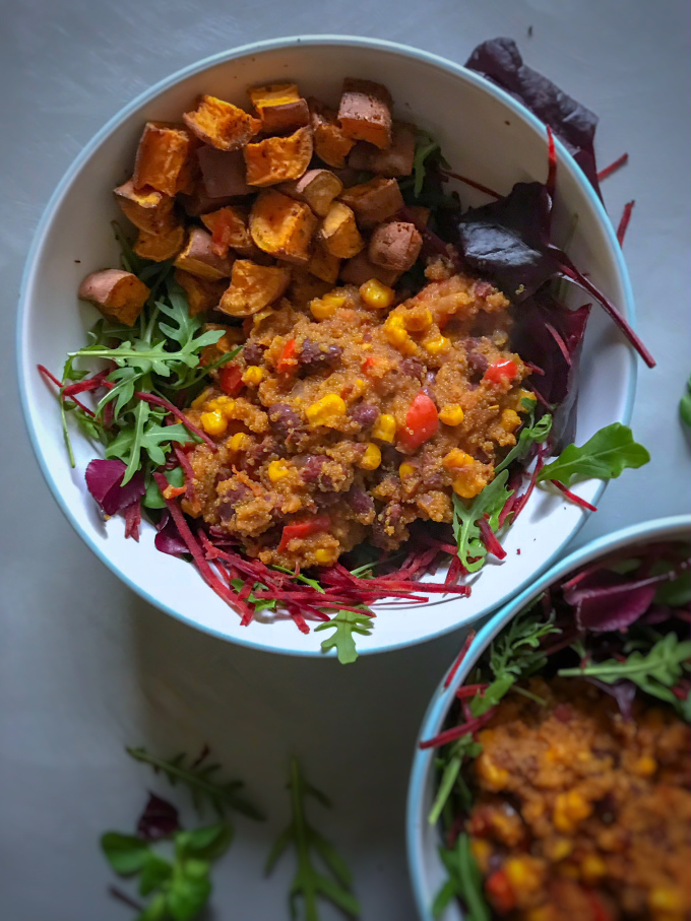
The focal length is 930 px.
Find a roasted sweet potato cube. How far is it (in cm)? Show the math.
Position in the image: (221, 124)
Edges: (185, 113), (255, 133)
Apparent size = √((255 − 185)² + (133 − 113)²) = 73 px
True size ≈ 2.2 cm
Depth = focal length × true size / apparent size = 930 × 2.2 / 73 = 28.0 cm
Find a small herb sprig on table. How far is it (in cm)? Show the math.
Position in the image: (200, 782)
Edges: (127, 747), (263, 815)
Apparent size = √((263 − 127)² + (815 − 747)²) = 152 px
True size ≈ 5.6 cm
Depth = focal length × true size / apparent size = 930 × 5.6 / 152 = 34.3 cm
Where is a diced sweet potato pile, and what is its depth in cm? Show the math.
Position in the image: (273, 195)
Edges: (133, 222), (411, 168)
Apparent size = √((411 − 133)² + (222 − 168)²) = 283 px
True size ≈ 9.1 cm
Depth = focal length × true size / apparent size = 930 × 9.1 / 283 = 29.9 cm
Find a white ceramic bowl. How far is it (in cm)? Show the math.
Position in the image: (470, 152)
Edges: (34, 447), (577, 173)
Apparent size = √((577 − 34)² + (447 − 173)²) = 608 px
True size ≈ 18.6 cm
Depth = focal length × true size / apparent size = 930 × 18.6 / 608 = 28.5 cm
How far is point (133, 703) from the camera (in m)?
0.349
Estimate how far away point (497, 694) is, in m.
0.272
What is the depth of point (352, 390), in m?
0.295
